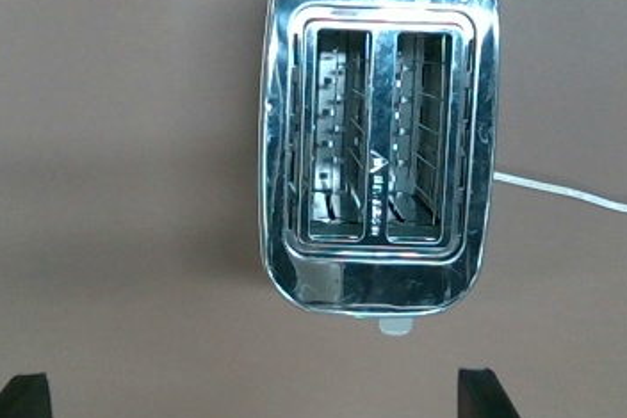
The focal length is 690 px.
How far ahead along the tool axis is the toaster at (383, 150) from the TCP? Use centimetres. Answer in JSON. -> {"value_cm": 29.5}
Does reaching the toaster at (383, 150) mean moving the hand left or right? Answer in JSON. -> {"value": "right"}
